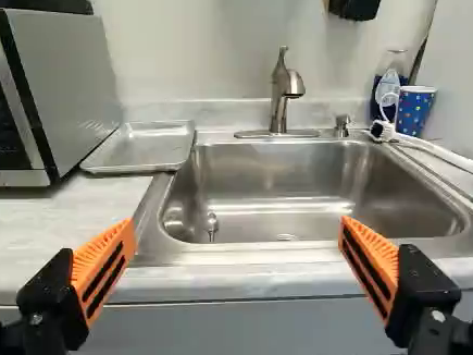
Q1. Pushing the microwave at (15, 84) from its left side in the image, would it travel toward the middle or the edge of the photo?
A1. The middle.

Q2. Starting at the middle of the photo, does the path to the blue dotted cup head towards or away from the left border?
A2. Away from.

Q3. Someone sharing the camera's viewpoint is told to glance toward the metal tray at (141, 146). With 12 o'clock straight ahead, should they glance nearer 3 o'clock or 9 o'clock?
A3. 9 o'clock.

